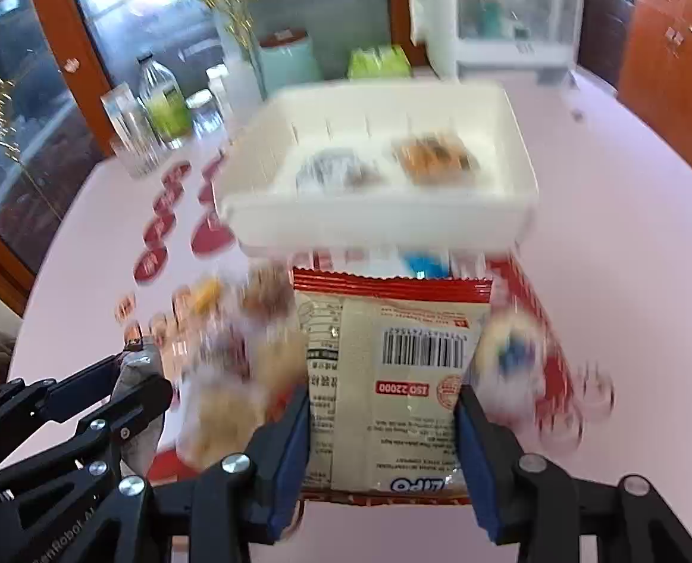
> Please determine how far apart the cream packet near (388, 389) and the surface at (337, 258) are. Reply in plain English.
A straight line from the cream packet near (388, 389) to the surface at (337, 258) would be 28.2 centimetres long.
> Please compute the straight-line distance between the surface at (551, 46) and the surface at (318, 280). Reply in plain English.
Going straight from the surface at (551, 46) to the surface at (318, 280) covers 62.9 centimetres.
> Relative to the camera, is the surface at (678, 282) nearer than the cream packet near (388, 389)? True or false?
False
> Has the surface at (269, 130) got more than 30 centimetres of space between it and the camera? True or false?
True
